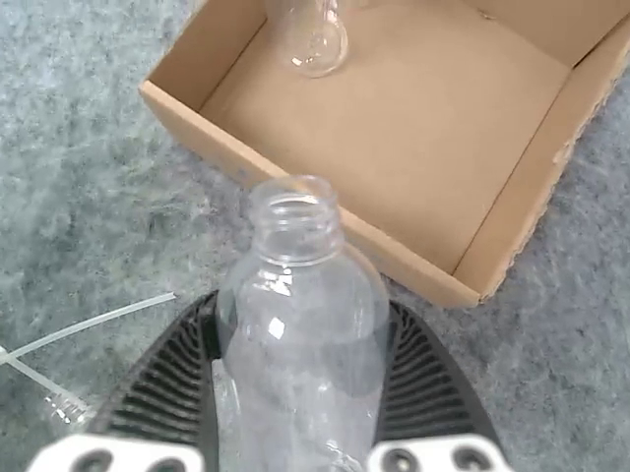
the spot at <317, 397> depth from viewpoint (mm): 117
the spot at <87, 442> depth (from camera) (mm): 76
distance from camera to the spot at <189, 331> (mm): 112
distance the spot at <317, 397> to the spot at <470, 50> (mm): 212
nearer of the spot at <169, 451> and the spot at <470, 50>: spot at <169, 451>
